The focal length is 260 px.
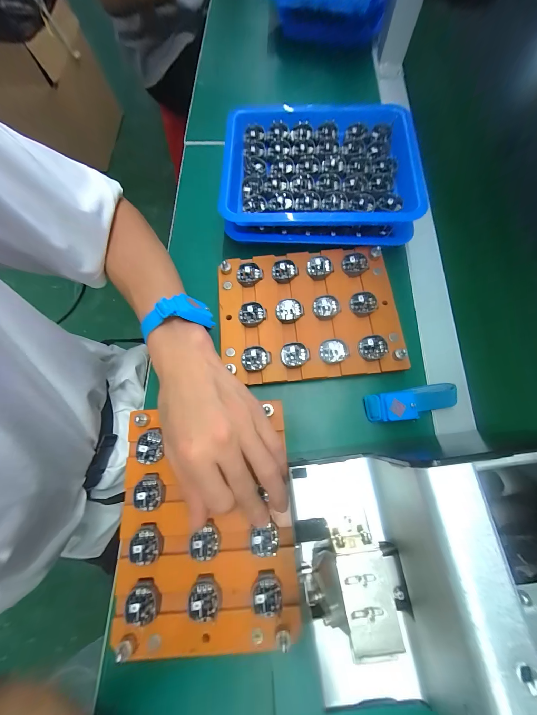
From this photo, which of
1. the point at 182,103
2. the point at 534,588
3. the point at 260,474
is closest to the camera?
the point at 534,588

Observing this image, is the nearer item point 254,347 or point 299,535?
point 299,535

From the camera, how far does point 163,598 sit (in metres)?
0.20

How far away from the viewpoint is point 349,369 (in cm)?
25.4

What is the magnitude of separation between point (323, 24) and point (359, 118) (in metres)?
0.34

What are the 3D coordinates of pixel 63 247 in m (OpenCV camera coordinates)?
(-0.187, -0.101, 0.233)

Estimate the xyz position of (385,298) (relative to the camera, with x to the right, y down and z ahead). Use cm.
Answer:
(12.6, -6.4, 27.5)

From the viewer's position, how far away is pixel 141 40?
752mm

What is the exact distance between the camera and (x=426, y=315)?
0.994ft

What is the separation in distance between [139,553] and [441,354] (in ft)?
1.22

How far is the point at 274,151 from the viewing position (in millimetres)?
304

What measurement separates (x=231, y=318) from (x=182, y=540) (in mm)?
209

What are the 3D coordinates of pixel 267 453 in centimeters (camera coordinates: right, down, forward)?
(-0.1, 6.9, 18.4)

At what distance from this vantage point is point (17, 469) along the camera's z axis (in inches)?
8.60

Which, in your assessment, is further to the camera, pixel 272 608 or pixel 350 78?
pixel 350 78

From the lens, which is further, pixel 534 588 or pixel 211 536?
pixel 211 536

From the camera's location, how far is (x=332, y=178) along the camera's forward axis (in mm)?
288

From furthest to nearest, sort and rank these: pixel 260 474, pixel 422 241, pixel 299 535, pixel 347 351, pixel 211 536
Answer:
pixel 422 241 → pixel 347 351 → pixel 211 536 → pixel 260 474 → pixel 299 535

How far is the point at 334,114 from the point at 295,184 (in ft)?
0.34

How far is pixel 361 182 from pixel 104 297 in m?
1.18

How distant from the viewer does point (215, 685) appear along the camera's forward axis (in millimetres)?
215

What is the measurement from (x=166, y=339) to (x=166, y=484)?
131 mm

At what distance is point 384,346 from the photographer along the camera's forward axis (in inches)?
10.04
